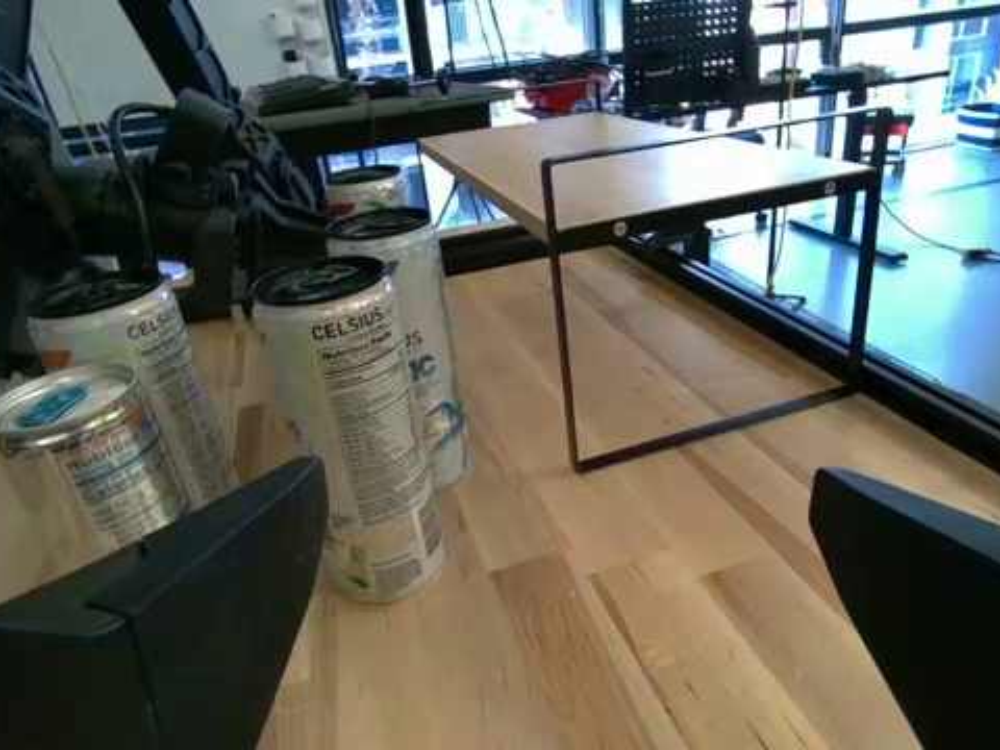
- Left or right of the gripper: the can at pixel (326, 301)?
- left
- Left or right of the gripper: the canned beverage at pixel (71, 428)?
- left
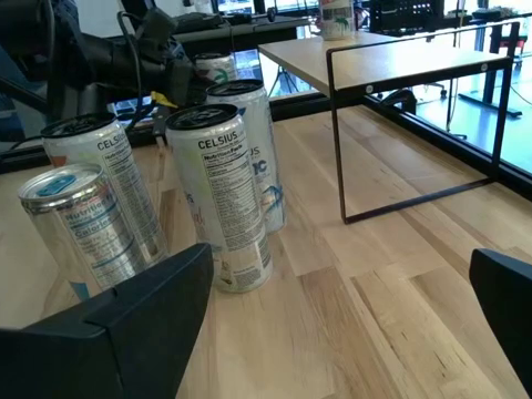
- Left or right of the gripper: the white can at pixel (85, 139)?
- left
